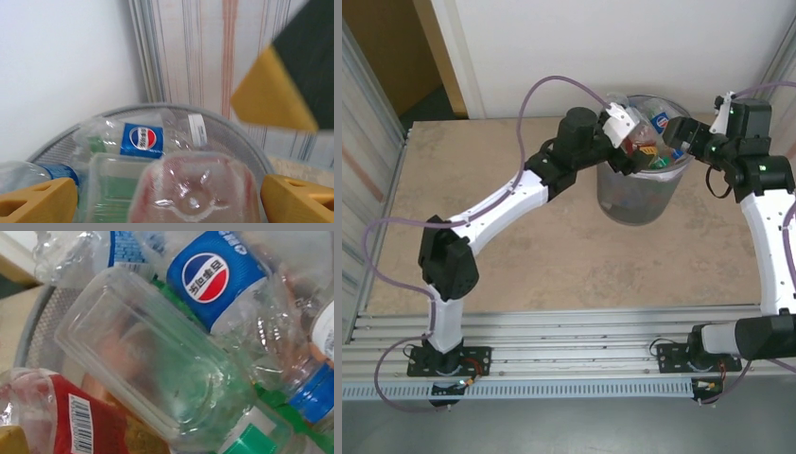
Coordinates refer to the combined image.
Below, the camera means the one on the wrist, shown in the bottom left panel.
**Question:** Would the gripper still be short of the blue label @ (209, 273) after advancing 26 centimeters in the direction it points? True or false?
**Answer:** false

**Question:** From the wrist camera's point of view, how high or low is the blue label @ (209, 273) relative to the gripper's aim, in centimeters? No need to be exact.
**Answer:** up by 1

